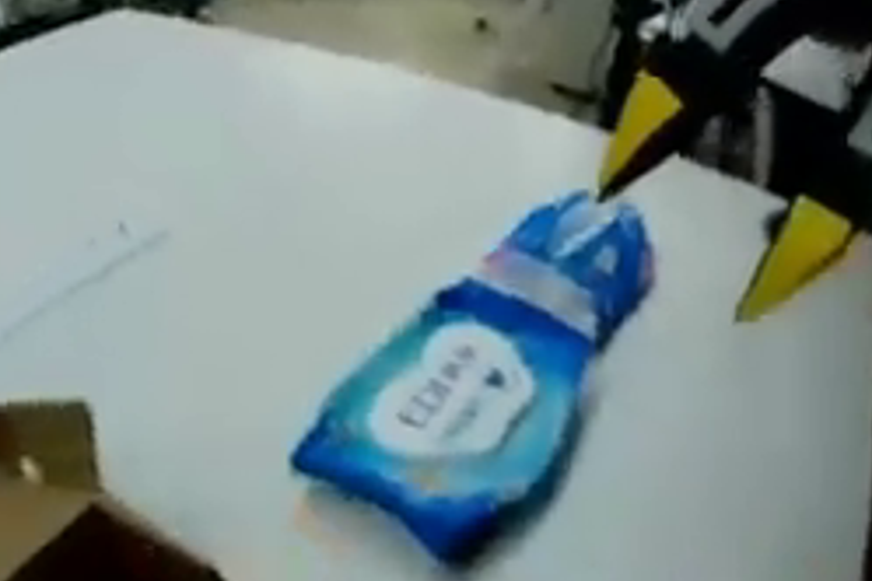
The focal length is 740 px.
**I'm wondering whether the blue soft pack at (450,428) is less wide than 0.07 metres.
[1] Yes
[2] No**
2

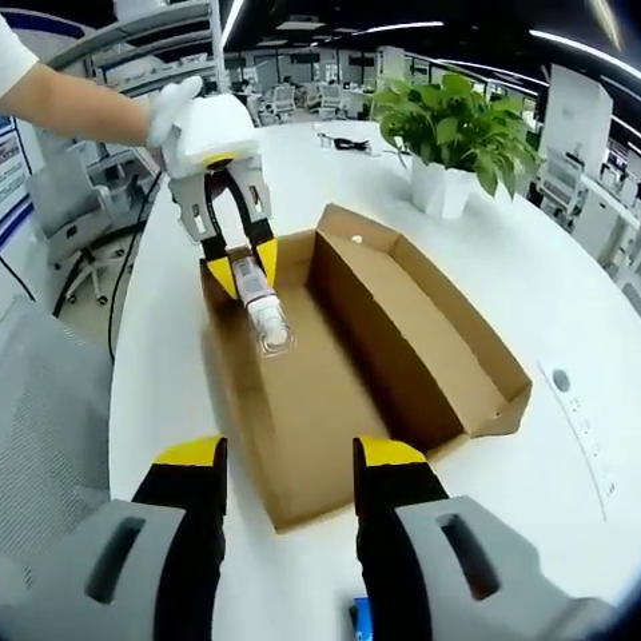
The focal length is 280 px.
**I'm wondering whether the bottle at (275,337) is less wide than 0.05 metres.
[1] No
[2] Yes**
2

